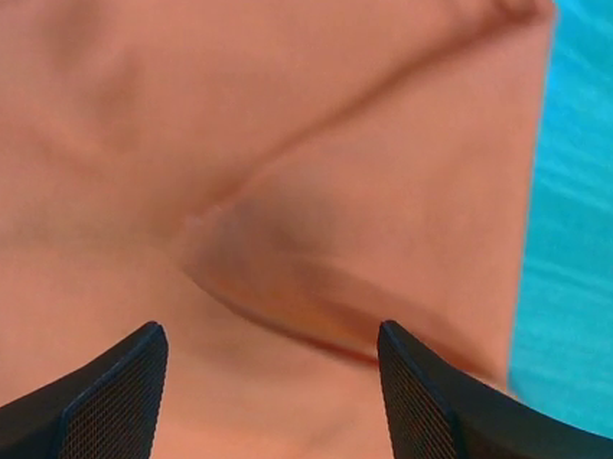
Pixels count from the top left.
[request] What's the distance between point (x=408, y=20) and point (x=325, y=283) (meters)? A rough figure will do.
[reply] 0.08
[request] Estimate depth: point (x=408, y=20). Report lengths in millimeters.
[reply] 157
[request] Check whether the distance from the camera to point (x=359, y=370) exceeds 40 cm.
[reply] no
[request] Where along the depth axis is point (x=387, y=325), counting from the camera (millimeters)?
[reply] 145
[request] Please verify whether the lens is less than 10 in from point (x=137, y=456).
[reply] yes
